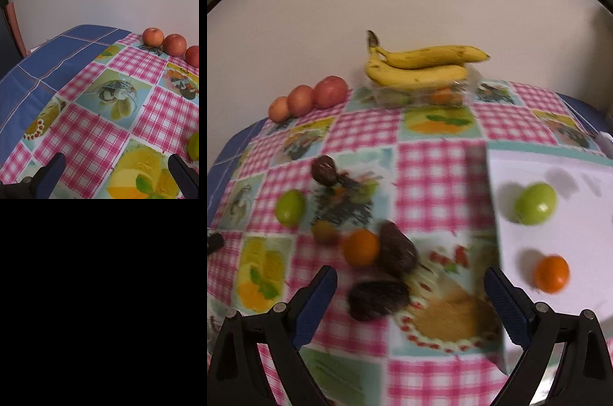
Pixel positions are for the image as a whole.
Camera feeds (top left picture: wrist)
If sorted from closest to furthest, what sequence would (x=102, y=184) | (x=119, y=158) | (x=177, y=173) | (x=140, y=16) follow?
(x=177, y=173), (x=102, y=184), (x=119, y=158), (x=140, y=16)

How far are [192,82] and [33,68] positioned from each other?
447 millimetres

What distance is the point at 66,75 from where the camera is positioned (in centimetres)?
28.7

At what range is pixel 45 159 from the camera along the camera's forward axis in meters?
0.171

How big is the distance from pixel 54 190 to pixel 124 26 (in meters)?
0.558

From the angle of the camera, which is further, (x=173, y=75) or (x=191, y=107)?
(x=173, y=75)

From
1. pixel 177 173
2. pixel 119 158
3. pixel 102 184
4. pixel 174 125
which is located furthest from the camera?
pixel 174 125

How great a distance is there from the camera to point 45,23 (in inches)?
27.26

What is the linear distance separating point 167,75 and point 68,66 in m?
0.249

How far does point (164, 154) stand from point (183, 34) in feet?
1.323

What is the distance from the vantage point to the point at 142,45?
1.182ft

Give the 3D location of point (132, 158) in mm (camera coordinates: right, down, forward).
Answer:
(47, 86, 161)

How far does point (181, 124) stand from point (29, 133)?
286 mm

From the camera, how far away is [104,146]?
7.00 inches

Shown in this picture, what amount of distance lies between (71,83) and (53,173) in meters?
0.212

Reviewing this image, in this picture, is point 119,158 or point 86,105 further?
point 86,105

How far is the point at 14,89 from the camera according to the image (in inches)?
11.40

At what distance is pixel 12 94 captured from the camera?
27.7 centimetres

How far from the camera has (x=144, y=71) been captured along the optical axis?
0.269 metres

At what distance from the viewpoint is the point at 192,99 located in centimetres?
21.0

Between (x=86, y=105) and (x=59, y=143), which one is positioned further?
(x=86, y=105)

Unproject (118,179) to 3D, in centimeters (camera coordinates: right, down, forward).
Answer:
(2.4, 11.1, 14.4)

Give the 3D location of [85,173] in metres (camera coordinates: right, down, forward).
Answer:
(-0.023, 0.105, 0.154)
